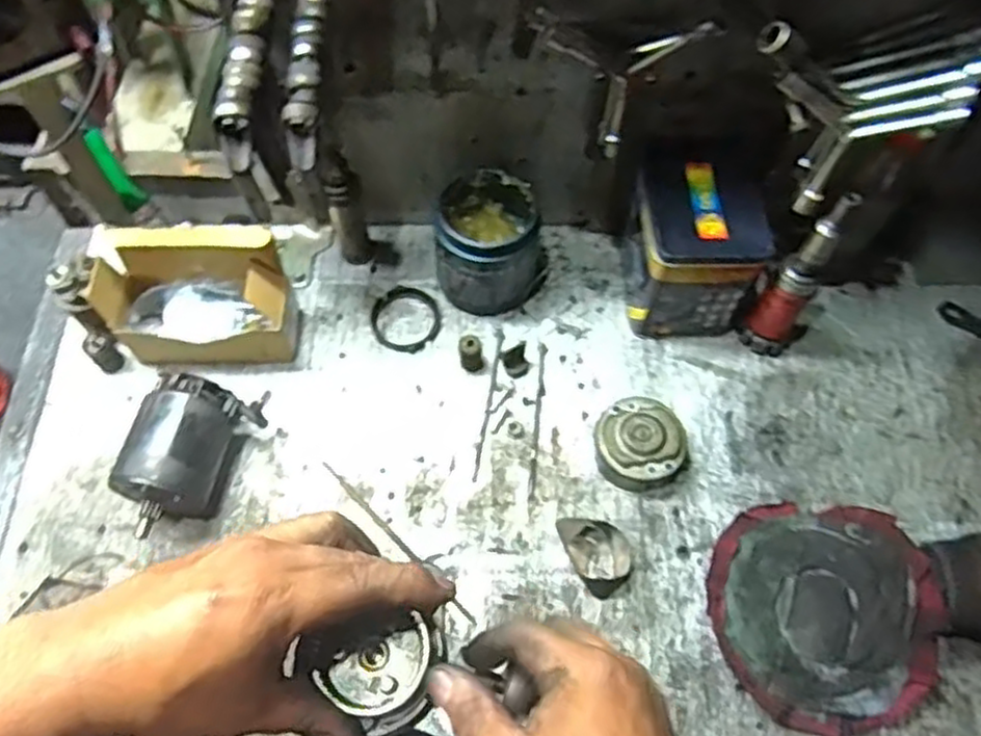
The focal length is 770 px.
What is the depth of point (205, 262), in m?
0.606
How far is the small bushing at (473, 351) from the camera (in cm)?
66.8
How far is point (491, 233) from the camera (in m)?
0.638
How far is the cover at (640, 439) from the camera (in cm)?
64.1
